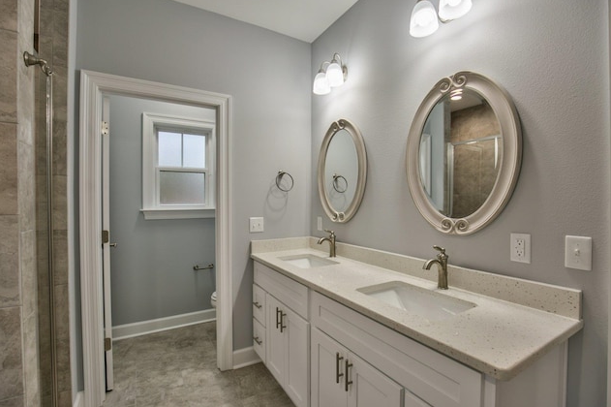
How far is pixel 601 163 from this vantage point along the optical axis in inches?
38.2

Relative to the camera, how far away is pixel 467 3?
4.12 ft

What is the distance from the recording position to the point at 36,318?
3.85 ft

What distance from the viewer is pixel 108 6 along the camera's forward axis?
1.84 meters

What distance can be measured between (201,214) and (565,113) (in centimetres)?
296

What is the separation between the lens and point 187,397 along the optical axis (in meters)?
1.89

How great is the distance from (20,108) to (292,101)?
1.82 meters

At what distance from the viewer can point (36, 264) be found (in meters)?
1.18

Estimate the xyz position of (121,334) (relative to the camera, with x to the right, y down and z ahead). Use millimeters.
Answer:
(-1745, 1246, 2710)

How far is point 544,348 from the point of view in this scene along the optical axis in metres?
0.84

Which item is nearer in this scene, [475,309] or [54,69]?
[475,309]

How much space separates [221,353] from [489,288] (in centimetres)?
192

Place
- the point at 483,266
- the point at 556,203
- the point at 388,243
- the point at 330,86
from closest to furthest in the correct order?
1. the point at 556,203
2. the point at 483,266
3. the point at 388,243
4. the point at 330,86

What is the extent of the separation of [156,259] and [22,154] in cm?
205

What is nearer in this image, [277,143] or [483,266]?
[483,266]

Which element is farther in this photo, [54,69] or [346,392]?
[54,69]

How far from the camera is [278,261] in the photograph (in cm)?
204

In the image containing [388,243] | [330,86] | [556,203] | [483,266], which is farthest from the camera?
[330,86]

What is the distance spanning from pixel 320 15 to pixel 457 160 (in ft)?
5.19

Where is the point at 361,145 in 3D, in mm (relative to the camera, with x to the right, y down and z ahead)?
(394, -404, 2001)

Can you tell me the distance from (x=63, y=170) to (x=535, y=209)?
232 cm

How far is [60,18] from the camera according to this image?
60.7 inches

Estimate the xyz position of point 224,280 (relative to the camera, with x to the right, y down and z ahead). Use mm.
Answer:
(-632, 600, 2220)
